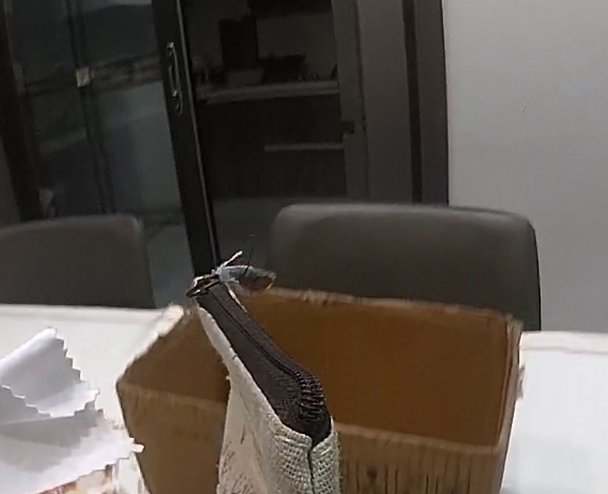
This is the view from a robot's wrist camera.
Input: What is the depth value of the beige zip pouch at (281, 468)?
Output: Roughly 0.09 meters
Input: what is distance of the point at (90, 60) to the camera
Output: Roughly 1.70 meters
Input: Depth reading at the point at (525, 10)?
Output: Roughly 1.23 meters
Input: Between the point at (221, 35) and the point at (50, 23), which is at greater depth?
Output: The point at (221, 35)
